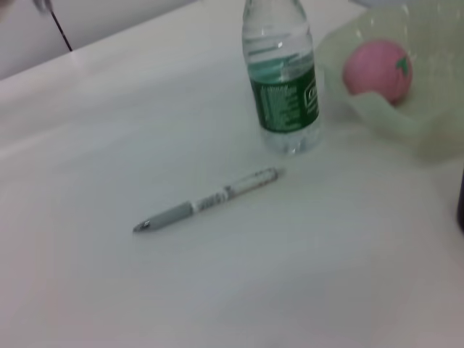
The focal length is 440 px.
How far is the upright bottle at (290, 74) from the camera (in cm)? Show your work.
True span ~ 5.7 cm
Endpoints: (250, 79), (314, 72)
Span in pixels = sqrt((314 - 250)**2 + (79 - 72)**2) = 64 px
Depth = focal length * true span / span in pixels = 440 * 5.7 / 64 = 39.2 cm
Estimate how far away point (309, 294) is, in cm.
31.3
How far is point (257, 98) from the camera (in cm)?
40.5
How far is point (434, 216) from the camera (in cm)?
34.1
